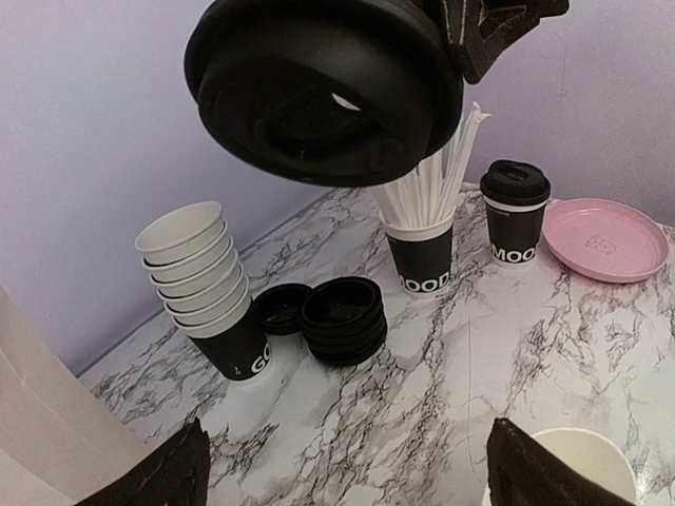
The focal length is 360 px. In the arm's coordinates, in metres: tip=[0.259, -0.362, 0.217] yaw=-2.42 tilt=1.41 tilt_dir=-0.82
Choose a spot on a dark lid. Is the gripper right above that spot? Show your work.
Dark lid: pixel (514, 183)
Going straight down, the gripper lands: below the picture
Offset right in the picture ≈ 0.183 m
Offset up in the picture ≈ 0.311 m
Picture right, in the arm's axes = (cos(yaw), sin(yaw)) = (cos(-2.42), sin(-2.42)) = (-0.751, -0.661)
Picture up, in the arm's axes = (-sin(yaw), cos(yaw)) = (0.661, -0.751)
Move = offset right × picture right + offset up × picture up = 0.183 × (-0.751, -0.661) + 0.311 × (0.661, -0.751) = (0.068, -0.355) m
Goal = tip + move = (0.259, -0.362) + (0.068, -0.355) = (0.327, -0.717) m
Distance to move = √(0.068² + (-0.355)²) = 0.361 m
Lined up (within 0.02 m)? 0.361 ≥ 0.02, so no
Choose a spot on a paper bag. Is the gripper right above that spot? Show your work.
Paper bag: pixel (64, 447)
Going straight down, the gripper lands: below the picture
Offset right in the picture ≈ -0.144 m
Offset up in the picture ≈ 0.001 m
Picture right, in the arm's axes = (cos(yaw), sin(yaw)) = (cos(-2.42), sin(-2.42)) = (-0.751, -0.661)
Picture up, in the arm's axes = (-sin(yaw), cos(yaw)) = (0.661, -0.751)
Move = offset right × picture right + offset up × picture up = -0.144 × (-0.751, -0.661) + 0.001 × (0.661, -0.751) = (0.109, 0.094) m
Goal = tip + move = (0.259, -0.362) + (0.109, 0.094) = (0.368, -0.268) m
Distance to move = √(0.109² + 0.094²) = 0.144 m
Lined up (within 0.02 m)? 0.144 ≥ 0.02, so no
